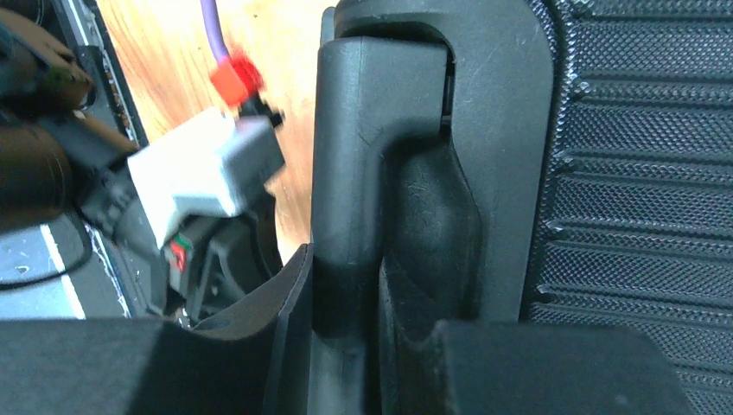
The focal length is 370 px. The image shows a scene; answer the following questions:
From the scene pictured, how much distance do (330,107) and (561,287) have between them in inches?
3.69

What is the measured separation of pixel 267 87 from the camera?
332 millimetres

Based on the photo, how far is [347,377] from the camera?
13.0 centimetres

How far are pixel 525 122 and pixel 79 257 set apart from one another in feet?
1.46

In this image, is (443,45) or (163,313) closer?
(443,45)

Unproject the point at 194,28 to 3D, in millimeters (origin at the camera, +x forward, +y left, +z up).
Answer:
(332, 151, 159)

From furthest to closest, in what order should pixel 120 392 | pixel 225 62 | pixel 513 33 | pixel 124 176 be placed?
pixel 124 176 > pixel 225 62 > pixel 513 33 > pixel 120 392

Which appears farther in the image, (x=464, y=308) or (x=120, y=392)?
(x=464, y=308)

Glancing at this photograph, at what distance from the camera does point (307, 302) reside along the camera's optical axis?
108 mm

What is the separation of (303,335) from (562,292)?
82 millimetres

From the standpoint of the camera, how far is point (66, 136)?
210 millimetres

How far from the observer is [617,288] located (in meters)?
0.12

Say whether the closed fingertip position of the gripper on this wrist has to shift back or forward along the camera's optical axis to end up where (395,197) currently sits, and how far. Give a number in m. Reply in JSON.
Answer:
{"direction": "back", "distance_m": 0.022}

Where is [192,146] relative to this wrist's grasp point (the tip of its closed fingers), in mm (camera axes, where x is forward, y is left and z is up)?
(1, 63, 43)

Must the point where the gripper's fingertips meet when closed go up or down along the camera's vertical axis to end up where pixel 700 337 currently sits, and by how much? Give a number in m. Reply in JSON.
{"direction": "down", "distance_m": 0.022}

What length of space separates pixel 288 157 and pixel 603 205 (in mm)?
274

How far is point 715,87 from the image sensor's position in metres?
0.10

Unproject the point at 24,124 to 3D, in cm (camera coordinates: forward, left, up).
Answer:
(18.5, 17.0, 4.0)

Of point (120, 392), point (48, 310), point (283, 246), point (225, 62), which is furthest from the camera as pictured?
point (48, 310)

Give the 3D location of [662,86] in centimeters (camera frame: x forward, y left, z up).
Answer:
(10.0, -8.1, 3.2)

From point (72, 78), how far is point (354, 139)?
8.36 inches

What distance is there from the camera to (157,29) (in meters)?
0.34

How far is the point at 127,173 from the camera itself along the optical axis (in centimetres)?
21.0

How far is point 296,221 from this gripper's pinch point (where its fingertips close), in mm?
209

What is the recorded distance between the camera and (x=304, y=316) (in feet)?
0.34

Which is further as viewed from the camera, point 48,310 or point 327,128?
point 48,310

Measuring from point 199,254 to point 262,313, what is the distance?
123 mm
